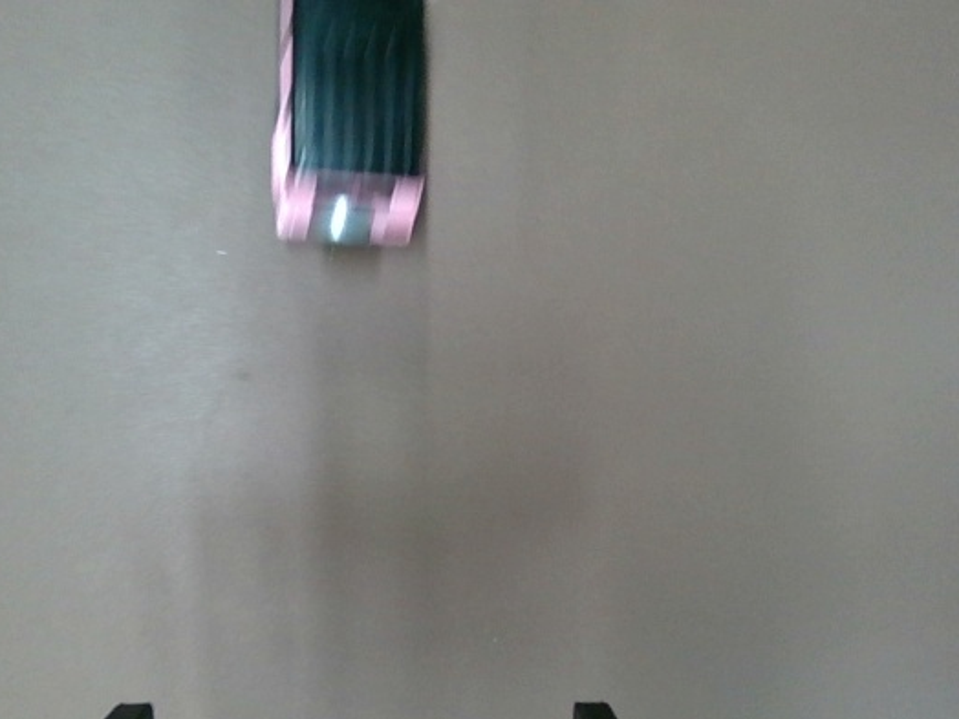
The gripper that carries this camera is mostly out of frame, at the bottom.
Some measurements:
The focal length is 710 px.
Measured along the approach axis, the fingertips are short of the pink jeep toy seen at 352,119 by 4 in.
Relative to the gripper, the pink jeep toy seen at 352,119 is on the left.
